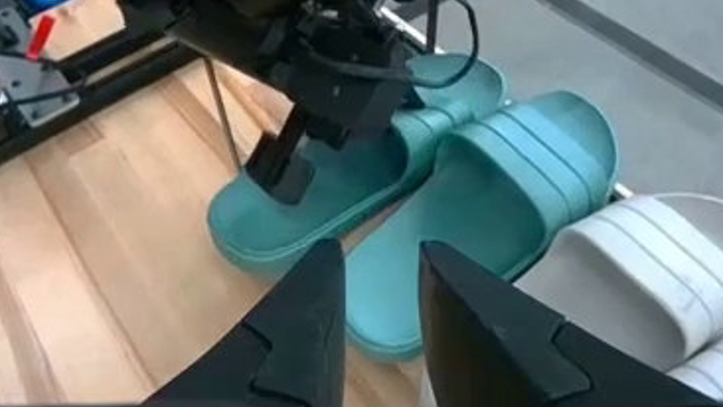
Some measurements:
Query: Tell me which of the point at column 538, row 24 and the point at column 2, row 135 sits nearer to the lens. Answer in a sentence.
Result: The point at column 2, row 135 is in front.
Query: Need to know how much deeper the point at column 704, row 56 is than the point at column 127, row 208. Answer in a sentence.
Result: That's about 133.3 centimetres.
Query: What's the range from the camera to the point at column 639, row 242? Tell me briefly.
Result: Approximately 39.4 centimetres.
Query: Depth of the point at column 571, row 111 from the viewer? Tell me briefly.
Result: Close to 46.3 centimetres.
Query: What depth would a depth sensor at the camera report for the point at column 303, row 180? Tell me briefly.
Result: 41.7 centimetres or so.
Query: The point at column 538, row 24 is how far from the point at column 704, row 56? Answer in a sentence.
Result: They're about 48.1 centimetres apart.
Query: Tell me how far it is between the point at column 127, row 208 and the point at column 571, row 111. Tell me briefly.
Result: Around 37.1 centimetres.
